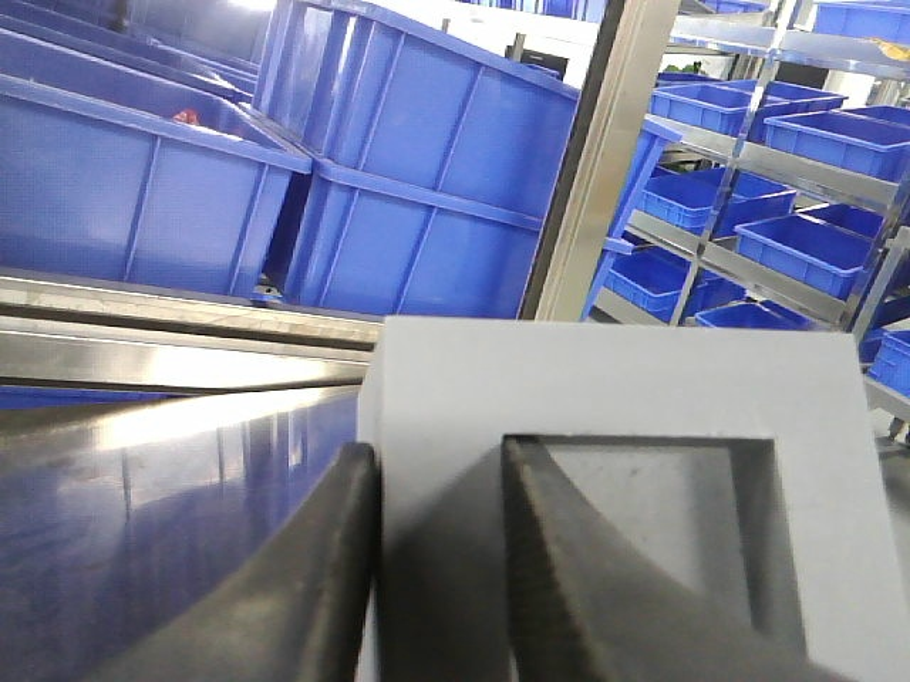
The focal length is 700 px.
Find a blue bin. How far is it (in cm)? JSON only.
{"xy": [380, 93], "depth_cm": 72.2}
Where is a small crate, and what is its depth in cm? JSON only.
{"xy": [801, 259], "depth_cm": 254.0}
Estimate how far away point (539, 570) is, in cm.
9.1
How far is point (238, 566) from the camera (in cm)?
46.9
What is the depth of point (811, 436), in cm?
12.8
